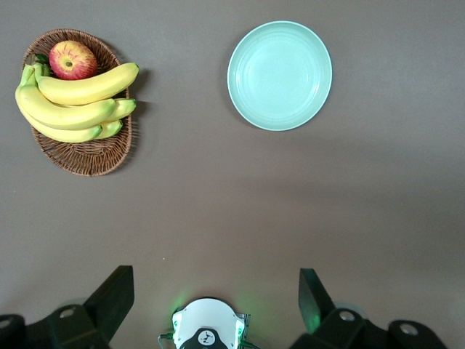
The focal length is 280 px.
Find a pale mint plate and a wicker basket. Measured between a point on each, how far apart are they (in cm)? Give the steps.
Pale mint plate: at (280, 75), depth ≈ 55.0 cm
Wicker basket: at (87, 153), depth ≈ 59.9 cm
Offset across the image ≈ 43.0 cm
Depth offset = 59.9 - 55.0 = 4.9 cm
Straight-line distance = sqrt(offset across the image^2 + depth offset^2) = sqrt(43.0^2 + 4.9^2) = 43.3 cm
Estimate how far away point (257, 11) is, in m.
0.521
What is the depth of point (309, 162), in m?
0.608
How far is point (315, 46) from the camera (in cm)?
52.2
